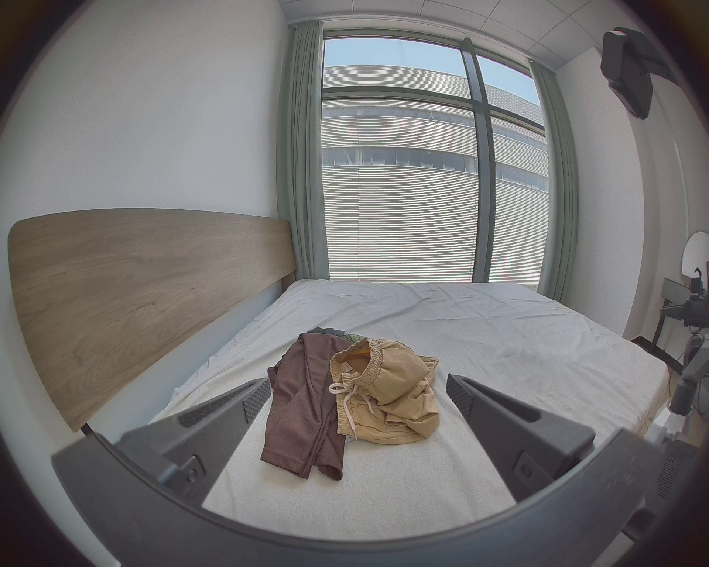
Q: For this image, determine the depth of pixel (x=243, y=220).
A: 80.5 cm
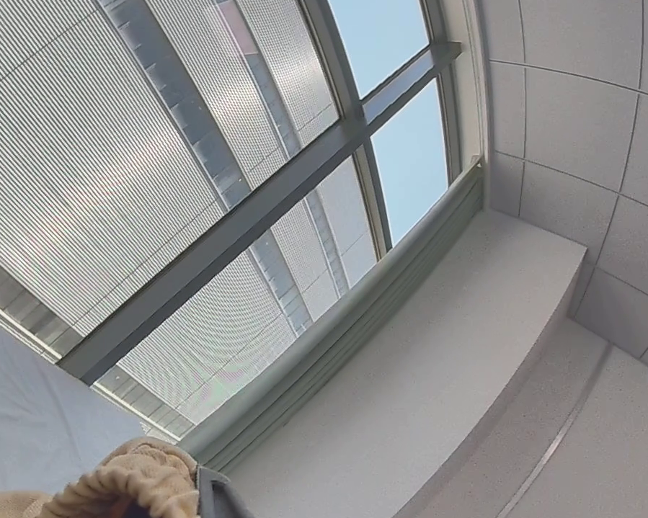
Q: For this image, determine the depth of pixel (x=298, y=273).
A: 183.9 cm
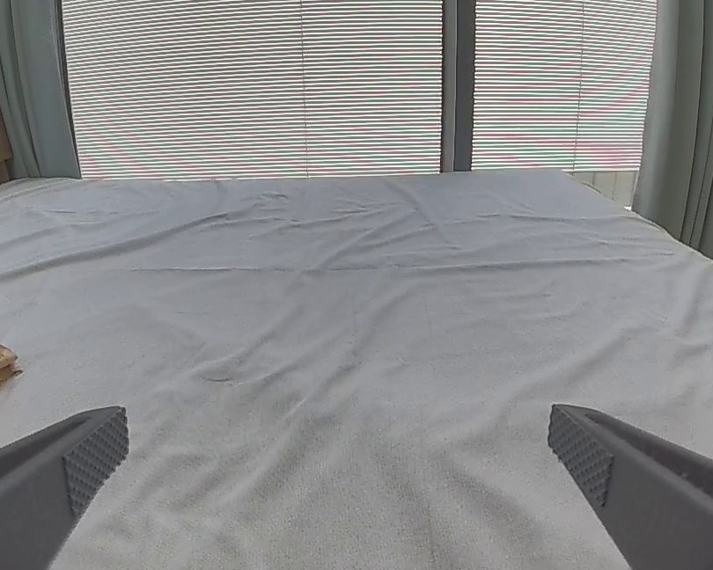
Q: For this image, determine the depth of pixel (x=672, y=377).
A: 52.7 cm
